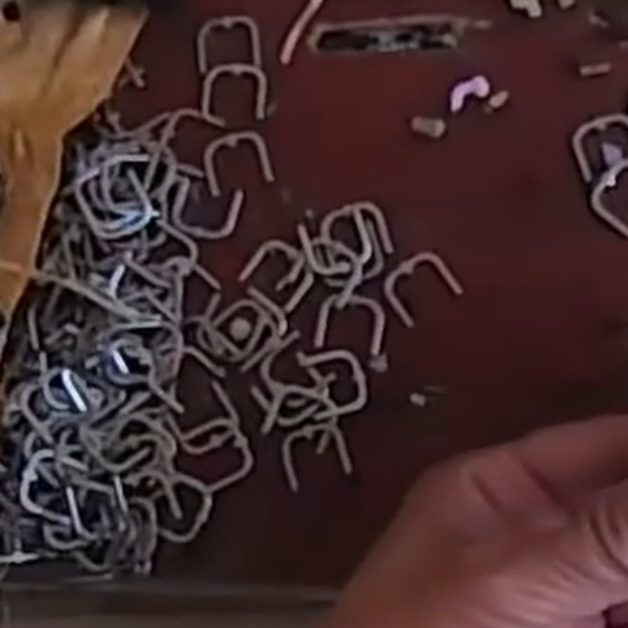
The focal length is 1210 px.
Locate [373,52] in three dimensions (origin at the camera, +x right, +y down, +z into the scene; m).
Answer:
(0.017, -0.075, 0.356)

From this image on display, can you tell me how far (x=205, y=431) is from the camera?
0.338 m

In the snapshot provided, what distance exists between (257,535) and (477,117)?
133 mm

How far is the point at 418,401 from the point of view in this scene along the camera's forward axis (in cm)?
33.3

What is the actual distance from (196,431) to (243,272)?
0.154 ft

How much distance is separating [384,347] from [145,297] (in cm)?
6.9

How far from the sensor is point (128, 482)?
0.335 metres

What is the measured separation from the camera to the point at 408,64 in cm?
35.2

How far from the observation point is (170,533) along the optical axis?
333 mm

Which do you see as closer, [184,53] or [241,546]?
[241,546]

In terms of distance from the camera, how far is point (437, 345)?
1.100 ft

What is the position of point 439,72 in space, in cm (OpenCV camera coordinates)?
(3.6, -6.8, 35.1)

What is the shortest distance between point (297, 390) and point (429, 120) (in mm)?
85

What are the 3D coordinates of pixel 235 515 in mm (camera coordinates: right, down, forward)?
(-22, 56, 333)

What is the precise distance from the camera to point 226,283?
34.7cm

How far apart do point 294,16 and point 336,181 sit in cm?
5.2

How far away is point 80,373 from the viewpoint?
1.117 feet

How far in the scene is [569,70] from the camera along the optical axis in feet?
1.136

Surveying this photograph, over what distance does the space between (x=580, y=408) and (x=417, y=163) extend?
0.272 ft
